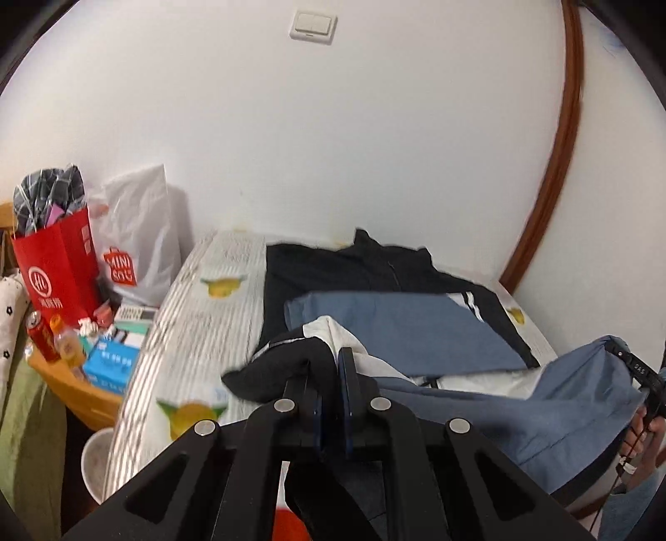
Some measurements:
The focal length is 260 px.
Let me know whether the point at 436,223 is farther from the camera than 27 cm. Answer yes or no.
yes
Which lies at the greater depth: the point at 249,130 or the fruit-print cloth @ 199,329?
the point at 249,130
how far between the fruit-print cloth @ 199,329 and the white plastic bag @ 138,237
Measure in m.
0.282 m
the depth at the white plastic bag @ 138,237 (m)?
0.414 m
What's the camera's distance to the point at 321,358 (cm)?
10.6 cm
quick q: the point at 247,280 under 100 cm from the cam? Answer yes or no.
yes
